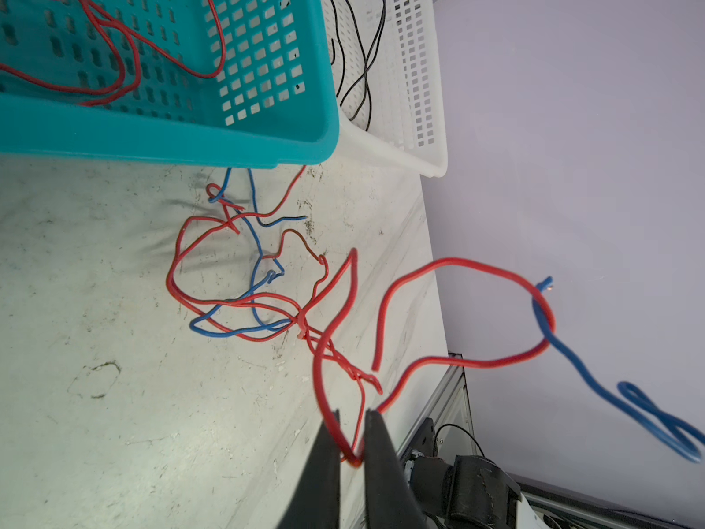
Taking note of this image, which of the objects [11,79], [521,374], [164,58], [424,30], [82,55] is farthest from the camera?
[521,374]

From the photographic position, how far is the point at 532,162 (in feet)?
1.80

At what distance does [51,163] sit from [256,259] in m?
0.14

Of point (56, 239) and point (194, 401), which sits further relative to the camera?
point (194, 401)

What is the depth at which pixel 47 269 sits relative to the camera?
0.17 m

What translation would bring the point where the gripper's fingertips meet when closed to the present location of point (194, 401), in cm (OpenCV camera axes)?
(-11.8, 4.6, 13.0)

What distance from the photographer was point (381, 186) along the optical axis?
474 millimetres

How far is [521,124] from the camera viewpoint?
1.795 feet

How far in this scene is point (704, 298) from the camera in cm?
45.8

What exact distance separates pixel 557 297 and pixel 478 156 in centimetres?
29.9

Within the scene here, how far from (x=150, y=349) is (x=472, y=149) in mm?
615

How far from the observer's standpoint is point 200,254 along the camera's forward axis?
0.776 ft

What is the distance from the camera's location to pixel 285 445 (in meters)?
0.29

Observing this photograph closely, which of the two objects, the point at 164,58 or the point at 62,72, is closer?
the point at 62,72

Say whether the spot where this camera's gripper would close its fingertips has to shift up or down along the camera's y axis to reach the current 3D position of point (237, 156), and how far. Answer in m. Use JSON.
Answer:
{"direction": "up", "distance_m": 0.099}

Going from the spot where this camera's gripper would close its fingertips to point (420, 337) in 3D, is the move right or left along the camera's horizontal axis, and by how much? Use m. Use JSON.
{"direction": "right", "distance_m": 0.122}

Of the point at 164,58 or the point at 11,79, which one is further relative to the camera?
the point at 164,58

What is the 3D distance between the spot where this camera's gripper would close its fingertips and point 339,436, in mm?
14

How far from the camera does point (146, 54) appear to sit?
0.684ft

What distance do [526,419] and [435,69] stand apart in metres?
0.67

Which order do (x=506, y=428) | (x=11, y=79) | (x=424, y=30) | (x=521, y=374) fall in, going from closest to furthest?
(x=11, y=79)
(x=424, y=30)
(x=521, y=374)
(x=506, y=428)

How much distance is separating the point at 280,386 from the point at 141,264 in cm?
15.6

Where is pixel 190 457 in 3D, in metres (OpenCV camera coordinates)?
(-0.118, 0.131, 0.219)

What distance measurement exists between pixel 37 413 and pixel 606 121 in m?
0.73

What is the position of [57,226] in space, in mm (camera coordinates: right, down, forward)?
(-170, -21, 172)

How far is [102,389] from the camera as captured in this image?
182 millimetres

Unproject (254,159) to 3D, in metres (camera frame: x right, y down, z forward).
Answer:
(-0.051, -0.051, 0.154)
